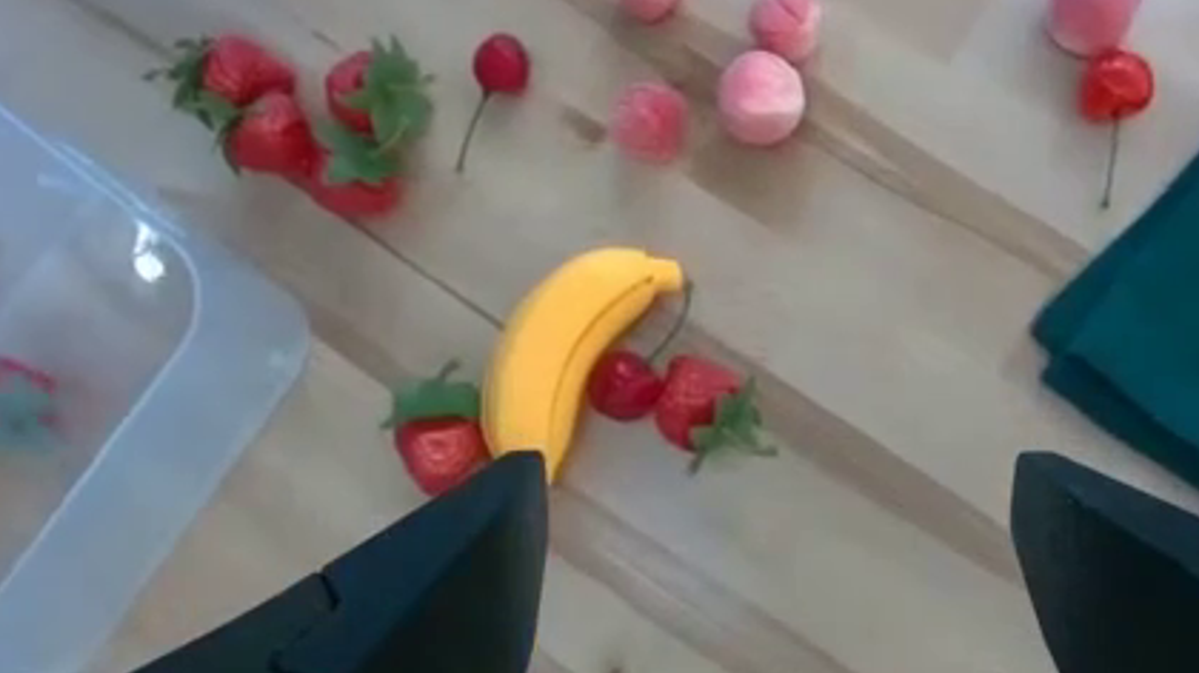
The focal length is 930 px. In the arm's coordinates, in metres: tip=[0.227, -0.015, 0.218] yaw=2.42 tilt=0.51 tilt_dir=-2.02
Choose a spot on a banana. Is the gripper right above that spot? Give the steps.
Banana: pixel (580, 309)
Spot straight below the gripper: (846, 467)
Gap right in the image ≈ -0.089 m
Gap up in the image ≈ 0.055 m
Image right, in the arm's axes = (cos(yaw), sin(yaw)) = (cos(2.42), sin(2.42)) = (-0.751, 0.661)
Image up, in the arm's axes = (-sin(yaw), cos(yaw)) = (-0.661, -0.751)
Move = gap right × image right + gap up × image up = -0.089 × (-0.751, 0.661) + 0.055 × (-0.661, -0.751) = (0.030, -0.100) m
Target = tip + move = (0.227, -0.015) + (0.030, -0.100) = (0.257, -0.115) m
Length of the move = √(0.030² + (-0.100)²) = 0.104 m
Lined up (within 0.02 m)? 0.104 ≥ 0.02, so no
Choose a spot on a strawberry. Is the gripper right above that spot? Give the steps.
Strawberry: pixel (441, 446)
Spot straight below the gripper: (846, 467)
Gap right in the image ≈ -0.139 m
Gap up in the image ≈ 0.007 m
Image right, in the arm's axes = (cos(yaw), sin(yaw)) = (cos(2.42), sin(2.42)) = (-0.751, 0.661)
Image up, in the arm's axes = (-sin(yaw), cos(yaw)) = (-0.661, -0.751)
Move = gap right × image right + gap up × image up = -0.139 × (-0.751, 0.661) + 0.007 × (-0.661, -0.751) = (0.100, -0.097) m
Target = tip + move = (0.227, -0.015) + (0.100, -0.097) = (0.327, -0.112) m
Length of the move = √(0.100² + (-0.097)²) = 0.139 m
Lined up (within 0.02 m)? 0.139 ≥ 0.02, so no
